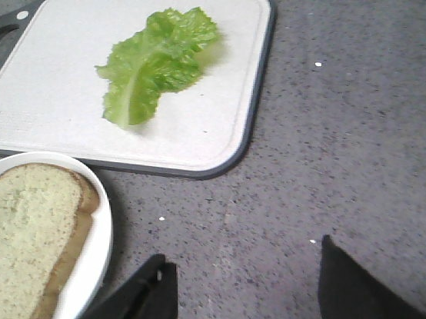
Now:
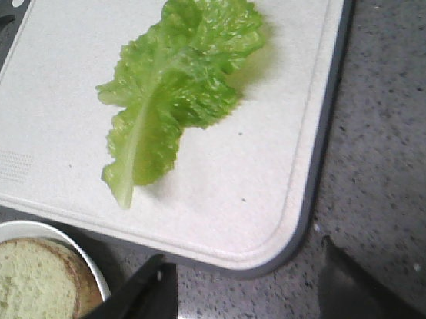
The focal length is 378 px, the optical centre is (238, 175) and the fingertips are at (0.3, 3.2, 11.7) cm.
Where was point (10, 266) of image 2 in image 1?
[20, 182]
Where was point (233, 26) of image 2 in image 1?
[197, 30]
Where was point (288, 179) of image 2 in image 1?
[234, 118]
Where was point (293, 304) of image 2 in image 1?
[238, 189]
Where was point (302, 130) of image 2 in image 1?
[243, 91]
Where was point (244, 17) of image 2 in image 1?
[205, 25]
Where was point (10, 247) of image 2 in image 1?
[21, 169]
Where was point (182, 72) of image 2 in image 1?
[163, 53]
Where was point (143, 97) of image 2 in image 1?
[132, 70]
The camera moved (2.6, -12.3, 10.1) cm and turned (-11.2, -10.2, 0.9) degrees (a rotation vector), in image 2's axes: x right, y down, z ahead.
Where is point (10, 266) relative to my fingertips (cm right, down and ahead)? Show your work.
Match in image 1: (20, 182)
Lens distortion: small
Corrected for the turn = (20, 182) rotated by (11.2, 10.2, -0.9) degrees = (99, 112)
Shift in y = 112 - 266 = -154 px
Pixels from centre = 112 - 175 = -63 px
Depth = (focal length * move down - pixels from centre * move ahead) / shift = (378 * (-12.3) - (-63) * 10.1) / (-154) = (-4649.4 - (-636.3)) / (-154) = -4013.1 / (-154) = 26.1 cm
Right of the camera: about -15.6 cm
Down from the camera: about 6.2 cm
Offset = (right, down, depth) - fingertips = (-15.6, 6.2, 26.1) - (0.3, 3.2, 11.7) = (-15.9, 3.0, 14.4) cm
Is that point where the fingertips would close? no
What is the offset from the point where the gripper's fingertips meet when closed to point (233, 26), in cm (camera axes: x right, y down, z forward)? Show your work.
Match in image 1: (197, 30)
Lens distortion: small
Corrected for the turn = (197, 30) rotated by (11.2, 10.2, -0.9) degrees = (261, -62)
Shift in y = -62 - 26 = -88 px
Pixels from centre = -62 - 175 = -237 px
Depth = (focal length * move down - pixels from centre * move ahead) / shift = (378 * (-12.3) - (-237) * 10.1) / (-88) = (-4649.4 - (-2393.7)) / (-88) = -2255.7 / (-88) = 25.6 cm
Right of the camera = (x - centre x) * depth / focal length = (233 - 238) * 25.6 / 378 = -0.3 cm
Down from the camera = (y - centre y) * depth / focal length = (26 - 175) * 25.6 / 378 = -10.1 cm
Offset = (right, down, depth) - fingertips = (-0.3, -10.1, 25.6) - (0.3, 3.2, 11.7) = (-0.6, -13.3, 13.9) cm
Is that point where the fingertips would close? no
